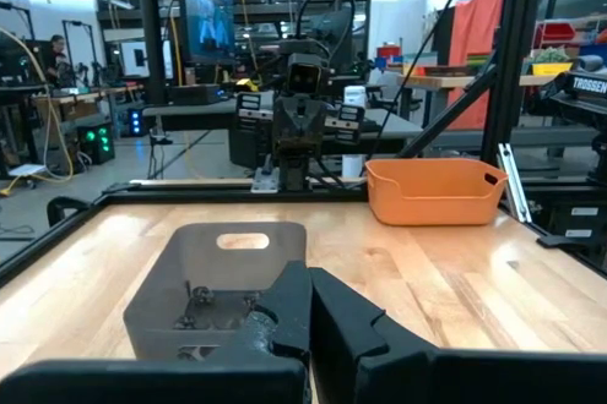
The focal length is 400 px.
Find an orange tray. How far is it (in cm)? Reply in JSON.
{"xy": [426, 179], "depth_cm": 72.2}
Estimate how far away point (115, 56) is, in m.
4.901
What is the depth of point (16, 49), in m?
3.957
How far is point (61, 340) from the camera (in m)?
0.389
